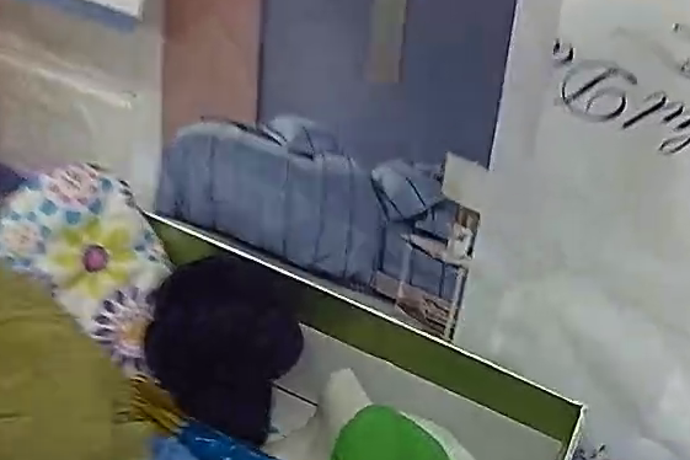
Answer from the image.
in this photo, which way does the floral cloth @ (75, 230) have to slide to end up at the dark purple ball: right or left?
right
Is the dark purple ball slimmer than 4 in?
Yes
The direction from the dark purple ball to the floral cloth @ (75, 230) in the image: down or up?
up
